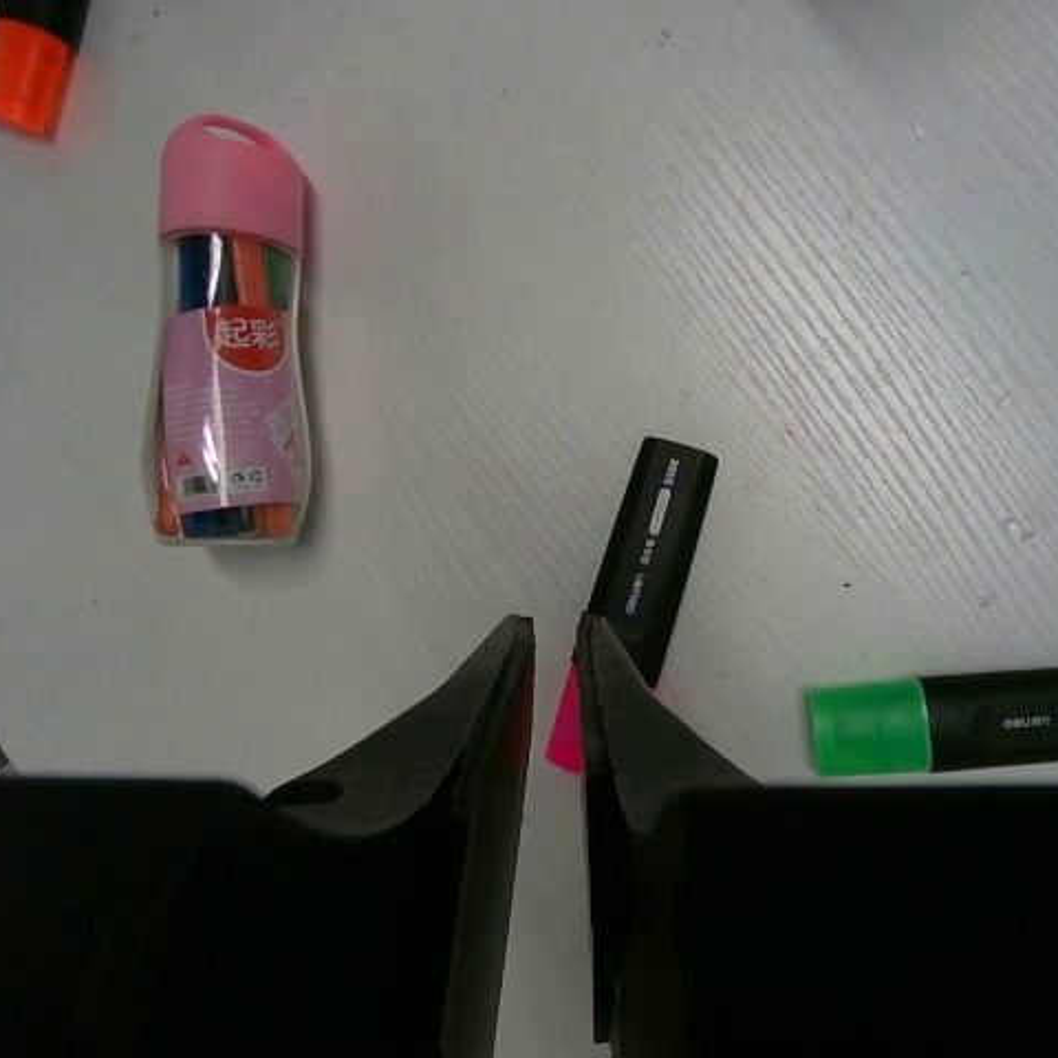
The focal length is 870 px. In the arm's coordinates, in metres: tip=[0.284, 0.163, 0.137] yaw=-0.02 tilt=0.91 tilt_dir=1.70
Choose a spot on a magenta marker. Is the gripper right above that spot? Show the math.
Magenta marker: pixel (646, 563)
Going straight down, the gripper lands at: (638, 602)
Offset right in the picture ≈ 0.003 m
Offset up in the picture ≈ 0.011 m
Picture right, in the arm's axes = (cos(yaw), sin(yaw)) = (cos(-0.02), sin(-0.02)) = (1.000, -0.020)
Picture up, in the arm's axes = (-sin(yaw), cos(yaw)) = (0.020, 1.000)
Move = offset right * picture right + offset up * picture up = 0.003 * (1.000, -0.020) + 0.011 * (0.020, 1.000) = (0.003, 0.011) m
Target = tip + move = (0.284, 0.163) + (0.003, 0.011) = (0.287, 0.174) m
Distance to move = sqrt(0.003^2 + 0.011^2) = 0.011 m
Lined up (within 0.02 m)? 0.011 < 0.02, so yes
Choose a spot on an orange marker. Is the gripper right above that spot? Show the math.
Orange marker: pixel (34, 38)
Going straight down, the gripper lands at: (638, 602)
Offset right in the picture ≈ -0.211 m
Offset up in the picture ≈ 0.189 m
Picture right, in the arm's axes = (cos(yaw), sin(yaw)) = (cos(-0.02), sin(-0.02)) = (1.000, -0.020)
Picture up, in the arm's axes = (-sin(yaw), cos(yaw)) = (0.020, 1.000)
Move = offset right * picture right + offset up * picture up = -0.211 * (1.000, -0.020) + 0.189 * (0.020, 1.000) = (-0.207, 0.193) m
Target = tip + move = (0.284, 0.163) + (-0.207, 0.193) = (0.077, 0.356) m
Distance to move = sqrt((-0.207)^2 + 0.193^2) = 0.283 m
Lined up (within 0.02 m)? 0.283 >= 0.02, so no
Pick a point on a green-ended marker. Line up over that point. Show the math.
Green-ended marker: pixel (1048, 715)
Going straight down, the gripper lands at: (638, 602)
Offset right in the picture ≈ 0.115 m
Offset up in the picture ≈ -0.030 m
Picture right, in the arm's axes = (cos(yaw), sin(yaw)) = (cos(-0.02), sin(-0.02)) = (1.000, -0.020)
Picture up, in the arm's axes = (-sin(yaw), cos(yaw)) = (0.020, 1.000)
Move = offset right * picture right + offset up * picture up = 0.115 * (1.000, -0.020) + (-0.030) * (0.020, 1.000) = (0.114, -0.032) m
Target = tip + move = (0.284, 0.163) + (0.114, -0.032) = (0.398, 0.131) m
Distance to move = sqrt(0.114^2 + (-0.032)^2) = 0.118 m
Lined up to begin with (within 0.02 m)? 0.118 >= 0.02, so no
